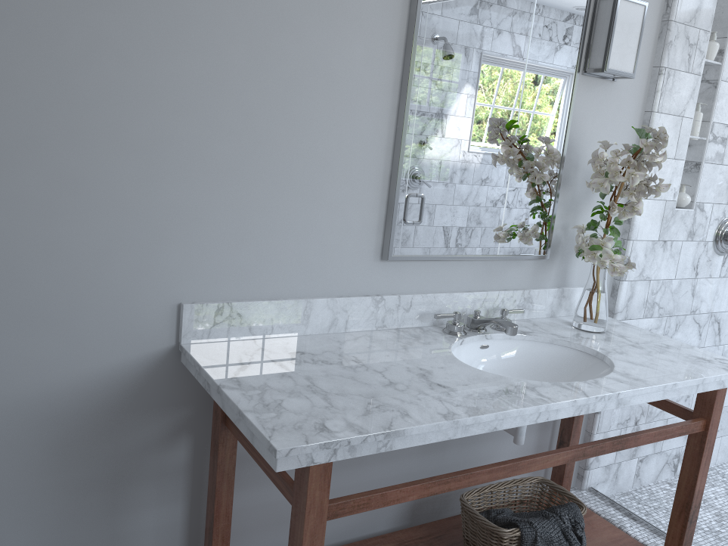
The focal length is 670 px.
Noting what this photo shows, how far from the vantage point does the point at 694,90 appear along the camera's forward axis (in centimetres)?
545

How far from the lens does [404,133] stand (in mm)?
1959

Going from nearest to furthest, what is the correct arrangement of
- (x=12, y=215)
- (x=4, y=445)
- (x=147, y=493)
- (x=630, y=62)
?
(x=12, y=215)
(x=4, y=445)
(x=147, y=493)
(x=630, y=62)

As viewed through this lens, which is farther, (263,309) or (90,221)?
(263,309)

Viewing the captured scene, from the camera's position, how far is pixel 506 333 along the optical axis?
2073 mm

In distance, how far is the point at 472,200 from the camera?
7.06 ft

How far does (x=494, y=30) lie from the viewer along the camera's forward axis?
6.71 ft

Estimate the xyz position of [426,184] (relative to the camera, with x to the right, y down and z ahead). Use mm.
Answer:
(192, -269, 2048)

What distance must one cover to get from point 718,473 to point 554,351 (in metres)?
3.32

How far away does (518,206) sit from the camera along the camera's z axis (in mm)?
2264

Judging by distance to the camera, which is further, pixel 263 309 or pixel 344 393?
pixel 263 309

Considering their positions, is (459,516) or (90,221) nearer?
(90,221)

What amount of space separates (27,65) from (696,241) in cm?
482

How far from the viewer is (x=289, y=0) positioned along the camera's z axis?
67.7 inches

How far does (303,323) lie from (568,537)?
103 centimetres

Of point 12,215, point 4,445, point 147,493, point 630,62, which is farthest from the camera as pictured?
point 630,62

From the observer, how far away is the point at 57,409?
1.66m

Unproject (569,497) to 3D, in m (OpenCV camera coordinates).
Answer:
(0.69, 0.76, 2.27)

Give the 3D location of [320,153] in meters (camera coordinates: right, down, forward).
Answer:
(-0.12, -0.33, 1.86)

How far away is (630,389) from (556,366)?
393 mm

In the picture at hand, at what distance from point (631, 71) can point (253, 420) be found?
1787 mm

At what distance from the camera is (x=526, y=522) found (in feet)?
6.70

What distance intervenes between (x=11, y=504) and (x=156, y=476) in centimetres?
35
